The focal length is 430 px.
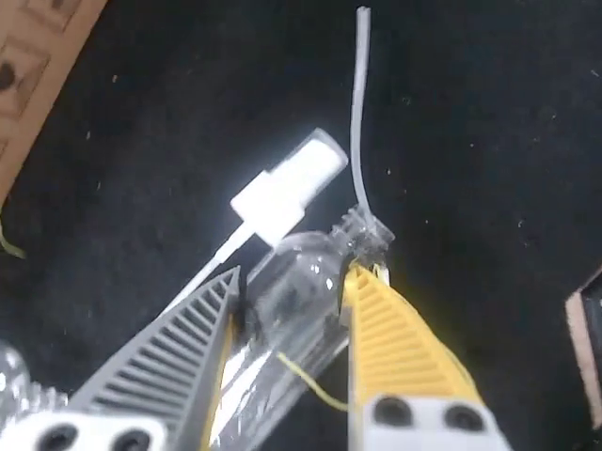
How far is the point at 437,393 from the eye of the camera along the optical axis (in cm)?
8.4

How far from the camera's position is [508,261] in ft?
0.573

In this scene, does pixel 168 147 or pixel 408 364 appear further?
pixel 168 147

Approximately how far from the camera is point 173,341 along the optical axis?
99 millimetres

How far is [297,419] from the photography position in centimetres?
18.2

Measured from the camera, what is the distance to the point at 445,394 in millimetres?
84

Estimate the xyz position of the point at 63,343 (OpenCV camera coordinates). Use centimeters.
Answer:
(-9.7, 5.2, 18.2)

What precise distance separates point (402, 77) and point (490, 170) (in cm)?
5.2

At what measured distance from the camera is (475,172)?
0.172 metres

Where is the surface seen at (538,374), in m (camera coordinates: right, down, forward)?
(0.103, 0.064, 0.178)

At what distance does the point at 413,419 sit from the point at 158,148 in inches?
5.54

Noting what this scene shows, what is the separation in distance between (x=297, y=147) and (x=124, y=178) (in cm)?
7.3

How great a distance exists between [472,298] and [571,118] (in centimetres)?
8.2

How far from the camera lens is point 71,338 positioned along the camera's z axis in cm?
18.2

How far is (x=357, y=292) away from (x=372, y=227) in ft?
0.142

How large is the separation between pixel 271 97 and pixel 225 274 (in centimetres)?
8.4

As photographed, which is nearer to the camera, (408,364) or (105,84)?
(408,364)

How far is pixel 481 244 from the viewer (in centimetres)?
17.4

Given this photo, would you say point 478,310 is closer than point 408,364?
No

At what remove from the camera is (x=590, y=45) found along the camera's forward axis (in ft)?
0.550

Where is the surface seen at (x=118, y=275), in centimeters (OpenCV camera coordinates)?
(-7.2, 2.3, 17.9)
